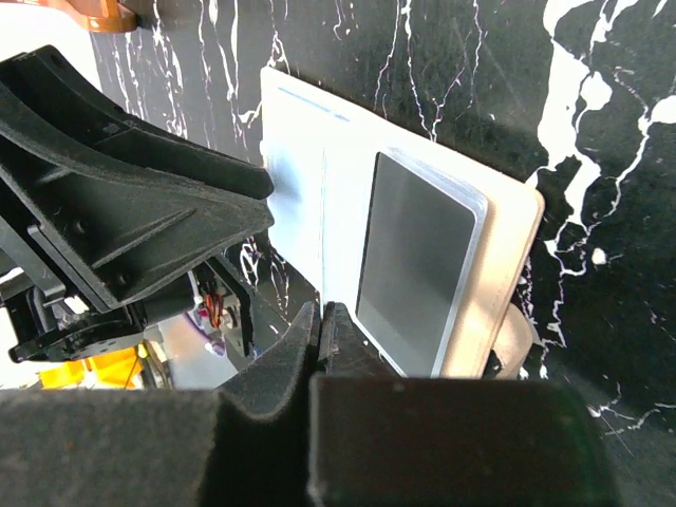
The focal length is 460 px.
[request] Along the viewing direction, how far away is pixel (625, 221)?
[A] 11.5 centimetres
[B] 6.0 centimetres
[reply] [A] 11.5 centimetres
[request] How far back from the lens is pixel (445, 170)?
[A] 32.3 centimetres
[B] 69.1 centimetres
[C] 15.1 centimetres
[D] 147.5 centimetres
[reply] [C] 15.1 centimetres
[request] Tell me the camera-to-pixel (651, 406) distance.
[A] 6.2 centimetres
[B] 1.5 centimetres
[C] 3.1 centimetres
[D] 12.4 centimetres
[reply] [D] 12.4 centimetres
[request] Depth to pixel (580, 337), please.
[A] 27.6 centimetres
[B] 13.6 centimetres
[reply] [B] 13.6 centimetres
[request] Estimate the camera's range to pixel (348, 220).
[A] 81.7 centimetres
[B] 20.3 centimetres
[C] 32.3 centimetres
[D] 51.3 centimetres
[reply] [B] 20.3 centimetres
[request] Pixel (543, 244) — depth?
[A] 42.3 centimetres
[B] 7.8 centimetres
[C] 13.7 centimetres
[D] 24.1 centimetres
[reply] [C] 13.7 centimetres
